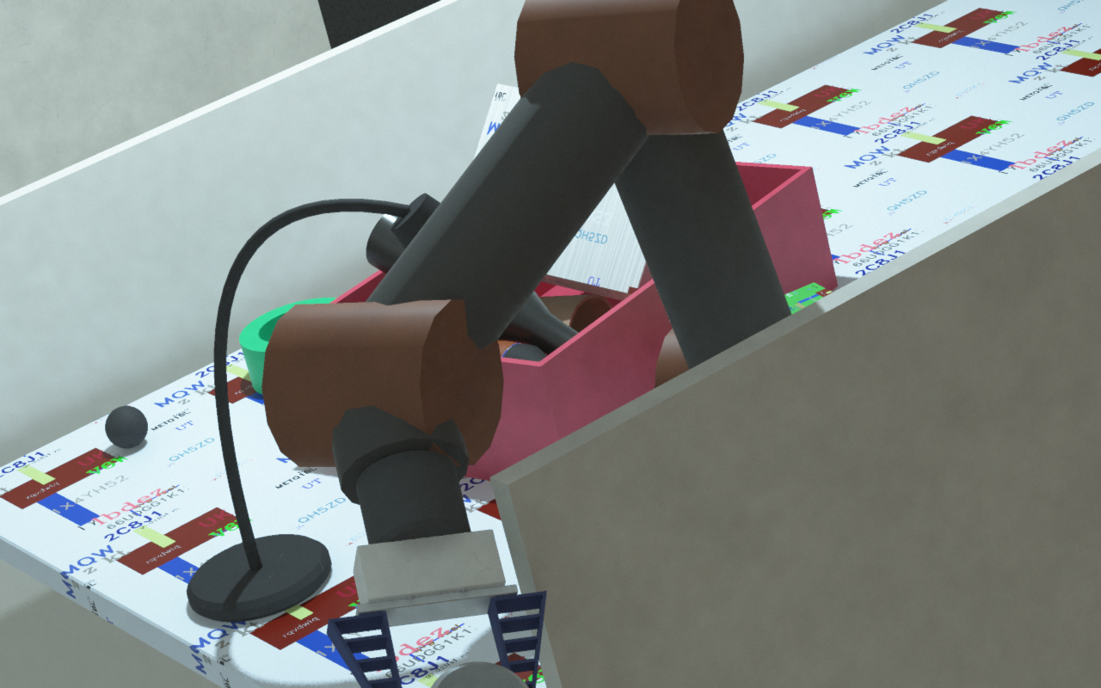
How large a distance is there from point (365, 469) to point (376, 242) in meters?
0.788

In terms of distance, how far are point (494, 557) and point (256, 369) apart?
1.040 metres

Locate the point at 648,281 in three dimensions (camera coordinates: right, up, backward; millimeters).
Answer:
(86, 55, -2771)

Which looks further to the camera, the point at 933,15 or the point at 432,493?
the point at 933,15

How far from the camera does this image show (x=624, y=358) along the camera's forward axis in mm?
2673

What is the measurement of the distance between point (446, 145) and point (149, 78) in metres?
1.155

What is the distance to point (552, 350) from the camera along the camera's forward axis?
269.0 centimetres

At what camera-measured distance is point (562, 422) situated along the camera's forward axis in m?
2.619

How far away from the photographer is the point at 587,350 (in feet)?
8.646

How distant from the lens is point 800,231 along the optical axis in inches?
112.12

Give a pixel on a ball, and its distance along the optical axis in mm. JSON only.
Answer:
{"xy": [126, 426], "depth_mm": 2917}

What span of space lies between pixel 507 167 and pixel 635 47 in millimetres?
113

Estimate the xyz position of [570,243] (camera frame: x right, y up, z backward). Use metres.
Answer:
(0.018, 0.089, -2.807)

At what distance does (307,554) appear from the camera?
2.611 meters

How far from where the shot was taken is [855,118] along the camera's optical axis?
327.9cm

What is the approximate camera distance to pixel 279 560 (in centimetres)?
261.3

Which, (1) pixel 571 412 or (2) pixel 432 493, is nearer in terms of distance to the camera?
(2) pixel 432 493

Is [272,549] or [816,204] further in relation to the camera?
[816,204]
